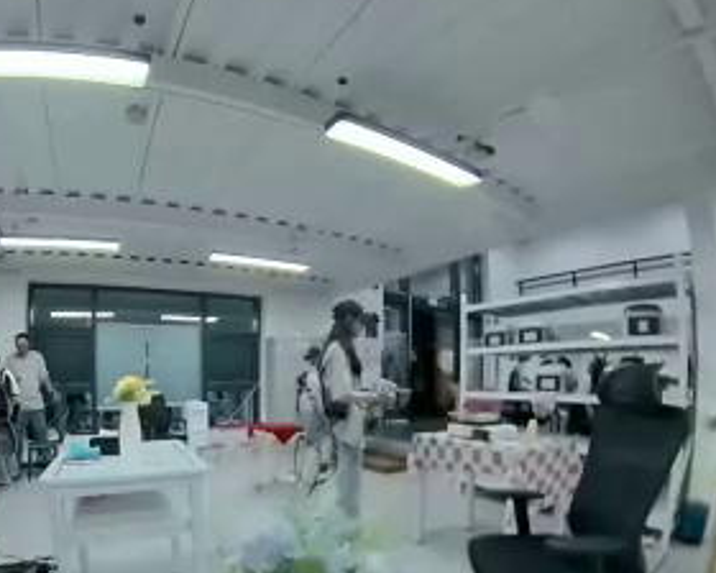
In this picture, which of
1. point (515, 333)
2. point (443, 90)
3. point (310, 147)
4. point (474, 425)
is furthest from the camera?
point (515, 333)

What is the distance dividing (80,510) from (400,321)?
4711 millimetres

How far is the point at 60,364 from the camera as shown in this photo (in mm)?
3812

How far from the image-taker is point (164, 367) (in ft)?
14.56

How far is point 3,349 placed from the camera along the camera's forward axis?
349.4 cm

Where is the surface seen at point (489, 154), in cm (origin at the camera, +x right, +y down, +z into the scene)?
(80.0, -82.5, 242.6)

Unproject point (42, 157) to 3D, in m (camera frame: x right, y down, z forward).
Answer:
(-2.351, -1.175, 2.512)

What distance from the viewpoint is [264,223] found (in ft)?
13.92

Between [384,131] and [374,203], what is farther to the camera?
[374,203]

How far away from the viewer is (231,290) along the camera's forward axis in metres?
4.96

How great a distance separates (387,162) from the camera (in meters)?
3.25

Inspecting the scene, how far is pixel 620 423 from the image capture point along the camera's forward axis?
124.3cm

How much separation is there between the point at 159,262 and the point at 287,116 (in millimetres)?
3214

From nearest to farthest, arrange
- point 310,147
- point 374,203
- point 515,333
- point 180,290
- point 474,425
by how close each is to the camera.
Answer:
point 474,425 < point 310,147 < point 515,333 < point 374,203 < point 180,290

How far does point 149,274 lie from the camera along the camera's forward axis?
14.922 feet

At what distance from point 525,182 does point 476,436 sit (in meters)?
2.46

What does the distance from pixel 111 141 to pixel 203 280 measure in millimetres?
2480

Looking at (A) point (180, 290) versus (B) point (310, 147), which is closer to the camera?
(B) point (310, 147)

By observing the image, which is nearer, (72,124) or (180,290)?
(72,124)

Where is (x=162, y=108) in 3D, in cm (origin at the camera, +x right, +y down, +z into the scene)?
(-121.8, -123.3, 238.5)

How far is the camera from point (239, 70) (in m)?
2.19

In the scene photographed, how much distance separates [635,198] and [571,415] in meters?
2.25

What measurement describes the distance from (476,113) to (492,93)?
22.5 cm
